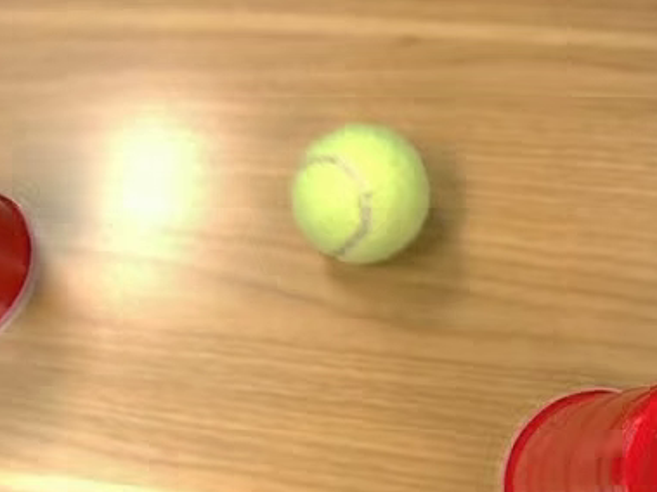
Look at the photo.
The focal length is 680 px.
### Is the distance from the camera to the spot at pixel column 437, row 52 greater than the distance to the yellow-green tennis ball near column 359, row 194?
Yep.

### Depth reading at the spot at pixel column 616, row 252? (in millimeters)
337 millimeters.

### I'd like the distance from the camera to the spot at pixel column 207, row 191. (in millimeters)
370 millimeters.

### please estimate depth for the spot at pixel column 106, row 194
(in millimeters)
375 millimeters.

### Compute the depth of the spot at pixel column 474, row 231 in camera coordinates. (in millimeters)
348 millimeters.

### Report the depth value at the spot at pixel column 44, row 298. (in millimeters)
354 millimeters.

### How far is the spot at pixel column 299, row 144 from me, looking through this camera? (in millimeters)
376 millimeters.

